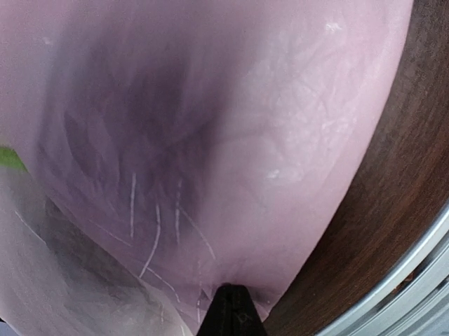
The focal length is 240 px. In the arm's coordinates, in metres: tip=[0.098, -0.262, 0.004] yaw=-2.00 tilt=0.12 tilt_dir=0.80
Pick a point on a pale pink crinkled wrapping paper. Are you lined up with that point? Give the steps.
Pale pink crinkled wrapping paper: at (197, 132)
Spot straight below the gripper: (232, 297)
Offset right in the image ≈ -0.010 m
Offset up in the image ≈ 0.071 m
Image right, in the arm's axes = (cos(yaw), sin(yaw)) = (cos(-2.00), sin(-2.00)) = (-0.416, -0.909)
Image up, in the arm's axes = (-sin(yaw), cos(yaw)) = (0.909, -0.416)
Move = offset right × image right + offset up × image up = -0.010 × (-0.416, -0.909) + 0.071 × (0.909, -0.416) = (0.069, -0.020) m
Goal = tip + move = (0.098, -0.262) + (0.069, -0.020) = (0.167, -0.282) m
Distance to move = √(0.069² + (-0.020)²) = 0.072 m
Lined up (within 0.02 m)? 0.072 ≥ 0.02, so no
